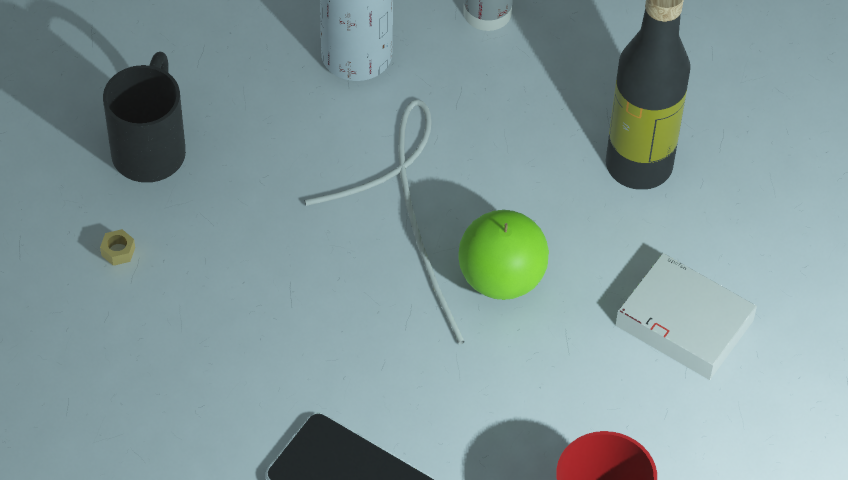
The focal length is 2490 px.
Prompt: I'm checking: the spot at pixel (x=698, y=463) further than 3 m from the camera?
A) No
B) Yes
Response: A) No

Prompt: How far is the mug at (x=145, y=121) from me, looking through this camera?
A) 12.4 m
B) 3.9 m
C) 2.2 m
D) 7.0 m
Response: C) 2.2 m

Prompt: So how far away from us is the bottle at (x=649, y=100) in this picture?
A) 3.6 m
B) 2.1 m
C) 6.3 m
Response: B) 2.1 m

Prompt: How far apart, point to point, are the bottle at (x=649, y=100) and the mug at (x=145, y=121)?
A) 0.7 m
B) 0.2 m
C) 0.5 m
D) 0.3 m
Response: C) 0.5 m

